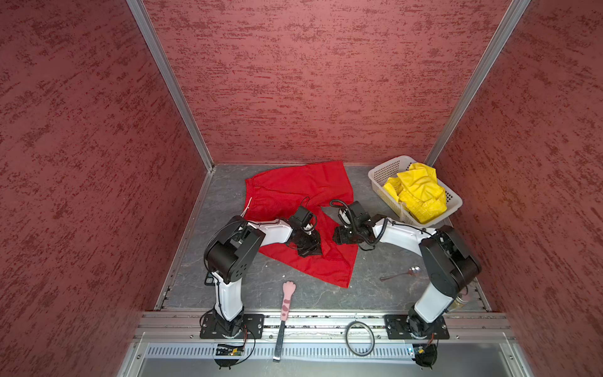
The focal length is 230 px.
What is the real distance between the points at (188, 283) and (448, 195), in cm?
112.6
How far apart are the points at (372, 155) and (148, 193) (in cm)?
101.7
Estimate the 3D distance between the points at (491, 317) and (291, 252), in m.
0.734
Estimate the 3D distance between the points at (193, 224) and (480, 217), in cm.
121.7
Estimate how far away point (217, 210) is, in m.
1.051
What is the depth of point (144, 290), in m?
0.776
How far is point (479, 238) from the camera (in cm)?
90.2
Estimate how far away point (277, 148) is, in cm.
118.8
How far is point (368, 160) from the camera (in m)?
1.251
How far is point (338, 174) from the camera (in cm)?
121.1
